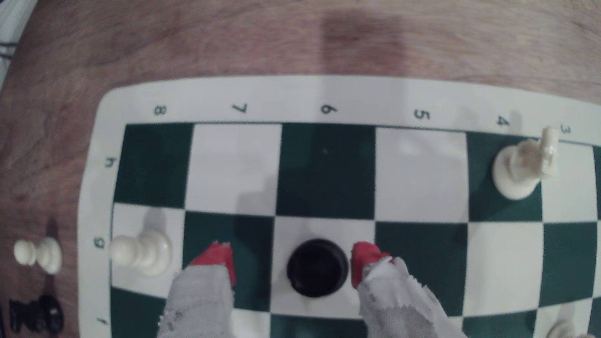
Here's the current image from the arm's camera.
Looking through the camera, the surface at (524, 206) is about 0.140 meters away.
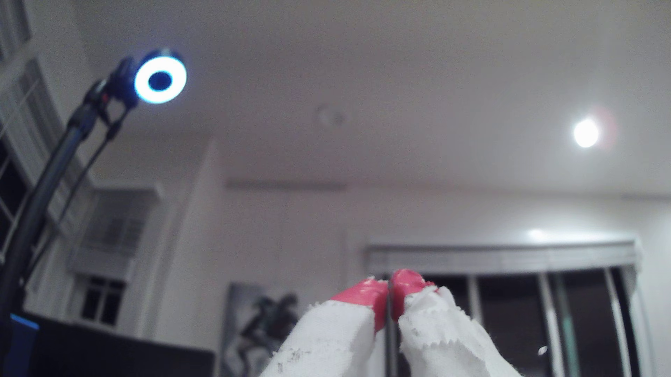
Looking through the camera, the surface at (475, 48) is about 1.012 meters away.
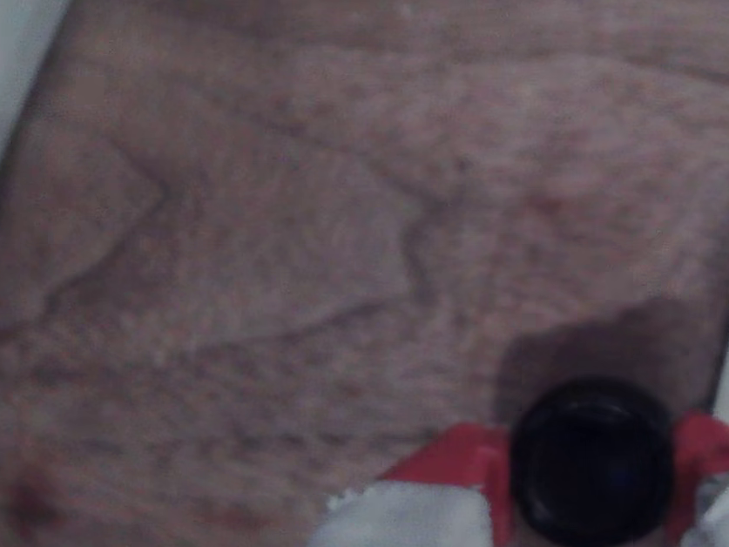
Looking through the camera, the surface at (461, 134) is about 0.154 meters away.
